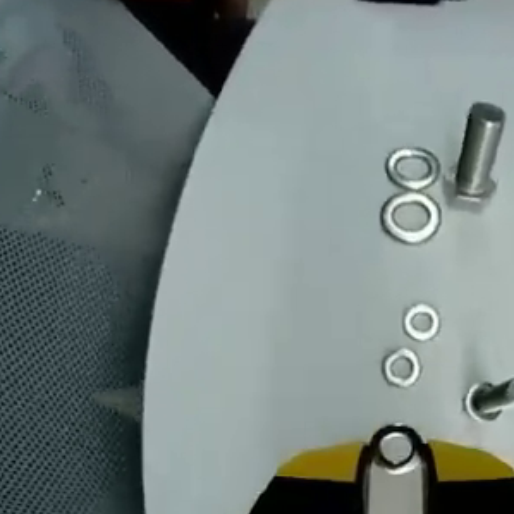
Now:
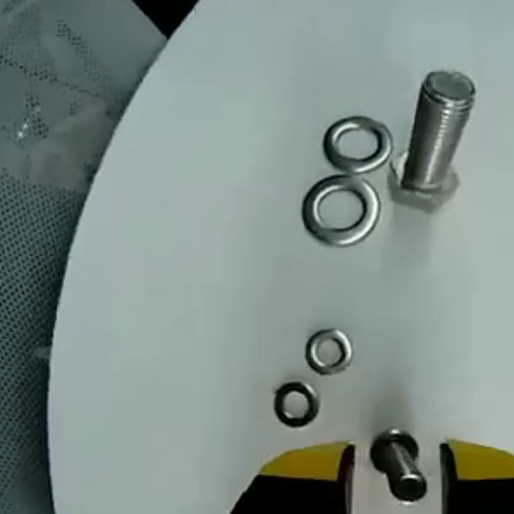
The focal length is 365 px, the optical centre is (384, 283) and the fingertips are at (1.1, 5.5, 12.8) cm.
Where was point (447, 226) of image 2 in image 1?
[496, 219]
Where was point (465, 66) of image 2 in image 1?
[492, 98]
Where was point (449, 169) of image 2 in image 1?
[489, 177]
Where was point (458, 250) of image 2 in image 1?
[508, 236]
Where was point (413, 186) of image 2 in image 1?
[464, 192]
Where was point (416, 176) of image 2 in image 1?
[465, 184]
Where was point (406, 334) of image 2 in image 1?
[478, 303]
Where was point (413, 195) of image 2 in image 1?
[464, 199]
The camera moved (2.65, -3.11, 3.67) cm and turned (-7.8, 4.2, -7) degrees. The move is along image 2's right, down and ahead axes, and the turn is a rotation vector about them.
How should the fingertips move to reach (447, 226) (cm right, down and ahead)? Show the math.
Match in image 1: (496, 219)
Lens distortion: small
With the camera's turn undone = (496, 219) rotated by (7.8, -4.2, 7) degrees = (480, 181)
Parallax in y = 181 − 226 = -45 px
Pixels from centre = 181 − 283 = -102 px
Depth = (focal length × move down − pixels from centre × move ahead) / parallax = (365 × (-3.11) − (-102) × 3.67) / (-45) = (-1135.15 − (-374.34)) / (-45) = -760.81 / (-45) = 16.9 cm
Right of the camera = (x − centre x) × depth / focal length = (447 − 384) × 16.9 / 365 = 2.9 cm
Down from the camera = (y − centre y) × depth / focal length = (226 − 283) × 16.9 / 365 = -2.6 cm
From the fingertips = (right, down, depth) − fingertips = (2.9, -2.6, 16.9) − (1.1, 5.5, 12.8) = (1.8, -8.1, 4.1) cm
Between the fingers? no
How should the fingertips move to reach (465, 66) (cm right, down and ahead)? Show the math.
Match in image 1: (492, 98)
Lens distortion: too large to triangulate
Depth by eye ≈ 20.4 cm
Right of the camera ≈ 5.3 cm
Down from the camera ≈ -14.2 cm
From the fingertips = (right, down, depth) − fingertips = (5.3, -14.2, 20.4) − (1.1, 5.5, 12.8) = (4.2, -19.7, 7.6) cm
Between the fingers? no
